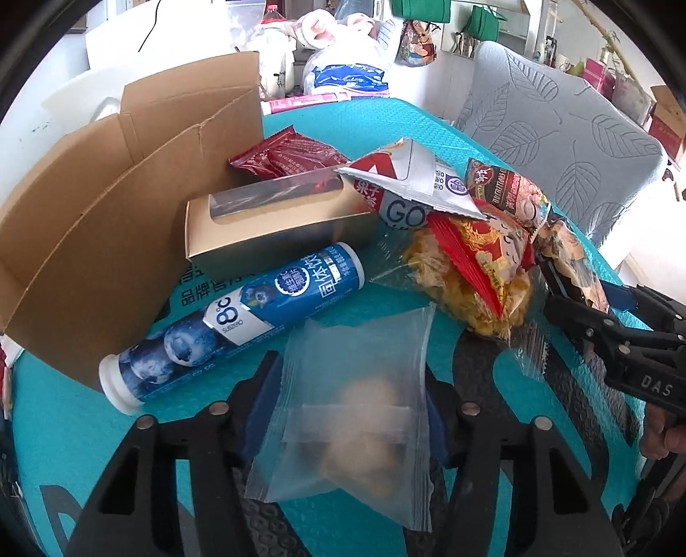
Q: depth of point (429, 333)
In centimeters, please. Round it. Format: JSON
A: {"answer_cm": 14}
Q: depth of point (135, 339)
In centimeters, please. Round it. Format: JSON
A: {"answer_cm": 12}
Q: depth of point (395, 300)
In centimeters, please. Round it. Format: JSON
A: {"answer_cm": 15}
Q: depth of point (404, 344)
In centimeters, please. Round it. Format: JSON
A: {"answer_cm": 12}
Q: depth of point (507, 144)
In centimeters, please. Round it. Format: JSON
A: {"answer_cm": 37}
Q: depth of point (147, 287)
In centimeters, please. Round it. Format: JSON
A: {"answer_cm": 12}
